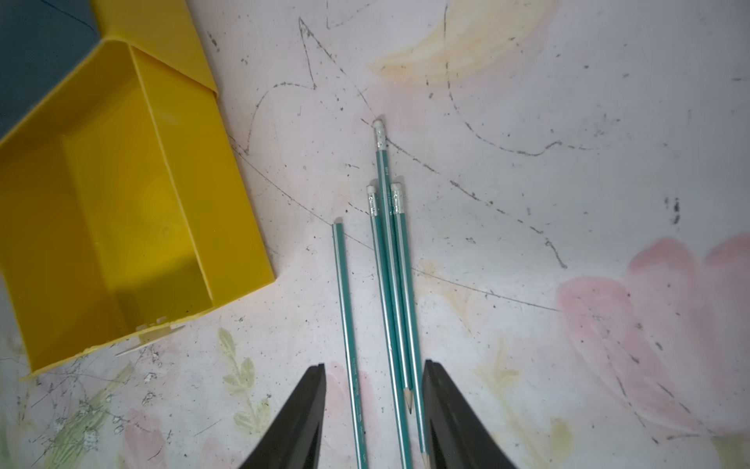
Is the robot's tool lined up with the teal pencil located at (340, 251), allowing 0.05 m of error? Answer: Yes
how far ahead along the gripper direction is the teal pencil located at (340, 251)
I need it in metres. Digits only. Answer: 0.099
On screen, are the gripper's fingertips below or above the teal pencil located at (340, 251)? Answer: Below
